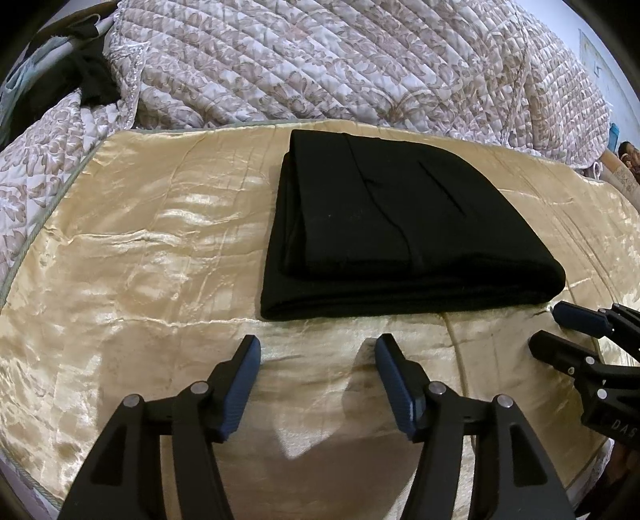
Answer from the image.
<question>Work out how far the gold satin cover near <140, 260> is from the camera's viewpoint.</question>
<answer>15.4 centimetres</answer>
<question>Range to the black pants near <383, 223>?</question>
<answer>12.7 centimetres</answer>
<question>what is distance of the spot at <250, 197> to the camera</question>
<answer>21.2 centimetres</answer>
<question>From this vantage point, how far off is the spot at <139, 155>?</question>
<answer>25.0 centimetres</answer>
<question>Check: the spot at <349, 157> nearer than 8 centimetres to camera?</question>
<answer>no</answer>
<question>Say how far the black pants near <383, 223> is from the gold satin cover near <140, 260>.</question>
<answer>17.5 centimetres</answer>
